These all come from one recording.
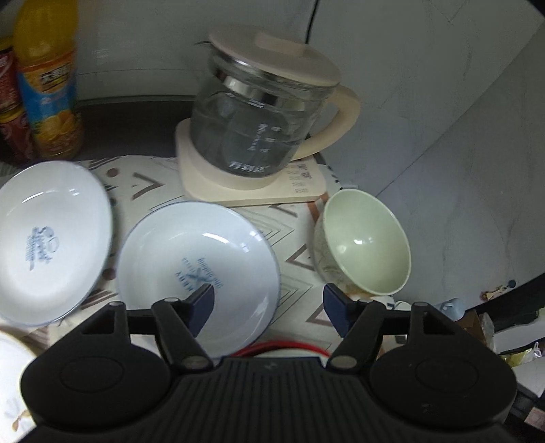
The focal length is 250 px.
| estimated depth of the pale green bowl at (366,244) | 354mm |
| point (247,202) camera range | 323mm |
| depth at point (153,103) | 319mm |
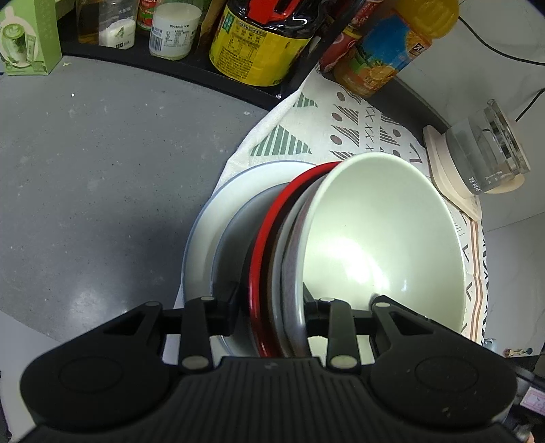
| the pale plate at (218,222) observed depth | 169mm |
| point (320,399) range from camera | 46mm |
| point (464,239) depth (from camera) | 400mm |
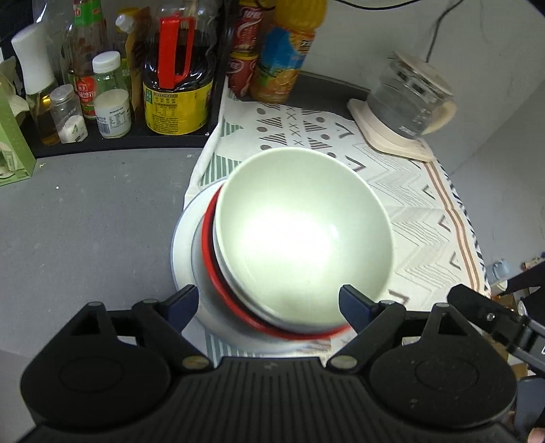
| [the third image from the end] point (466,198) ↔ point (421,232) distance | 221mm |
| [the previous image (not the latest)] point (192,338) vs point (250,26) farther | point (250,26) |
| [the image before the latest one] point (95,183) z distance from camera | 181mm |
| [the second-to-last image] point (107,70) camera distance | 204mm |
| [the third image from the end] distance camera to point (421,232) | 813mm |
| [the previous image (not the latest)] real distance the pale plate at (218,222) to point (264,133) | 112mm |
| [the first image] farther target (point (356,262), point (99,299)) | point (356,262) |
